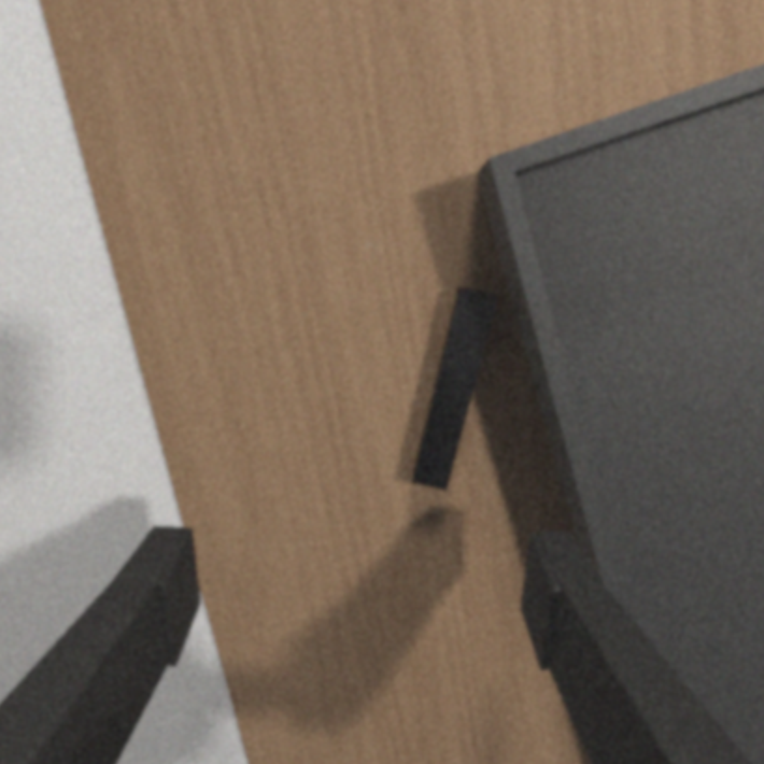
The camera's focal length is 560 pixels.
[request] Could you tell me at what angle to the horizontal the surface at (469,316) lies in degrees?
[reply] 0 deg
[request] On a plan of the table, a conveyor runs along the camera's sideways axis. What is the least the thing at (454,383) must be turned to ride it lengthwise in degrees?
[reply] 78 deg
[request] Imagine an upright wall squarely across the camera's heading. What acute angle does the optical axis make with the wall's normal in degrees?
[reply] 75 deg
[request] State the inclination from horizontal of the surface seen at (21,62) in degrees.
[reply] 0 deg
